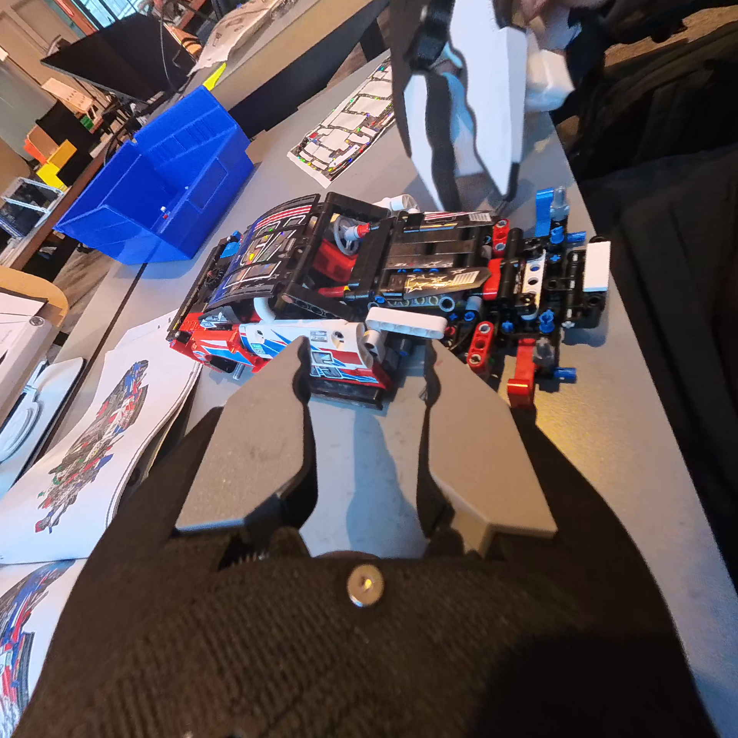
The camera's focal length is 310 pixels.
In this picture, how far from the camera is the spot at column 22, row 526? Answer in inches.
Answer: Around 9.5 in
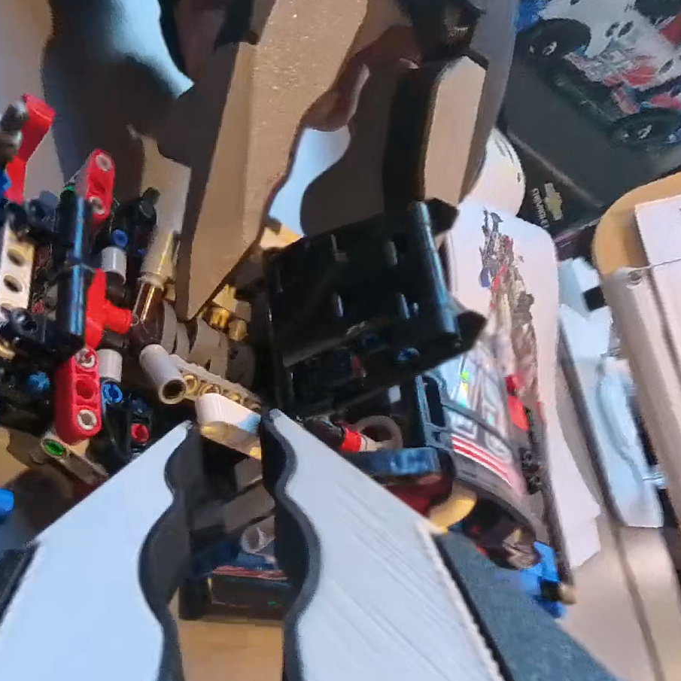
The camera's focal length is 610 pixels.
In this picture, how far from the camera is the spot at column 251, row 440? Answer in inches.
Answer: Around 5.7 in
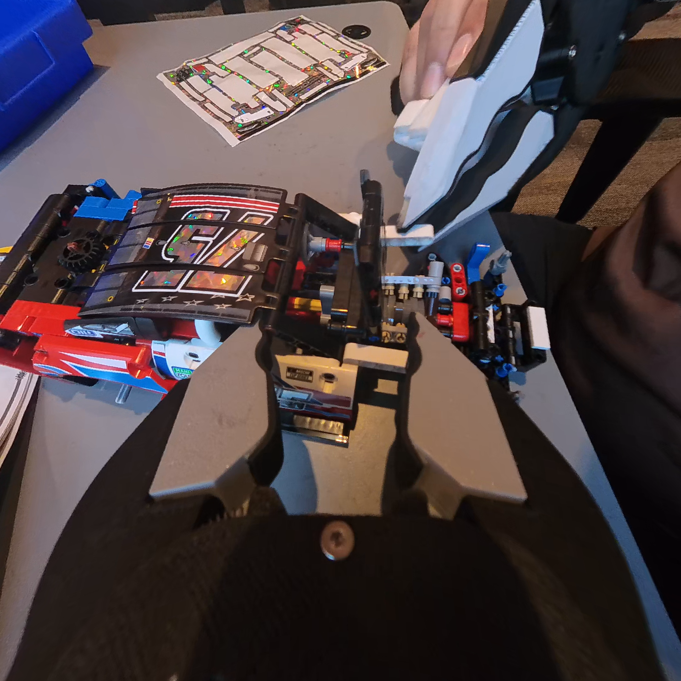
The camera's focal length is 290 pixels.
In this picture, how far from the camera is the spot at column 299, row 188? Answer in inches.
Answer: Around 9.4 in
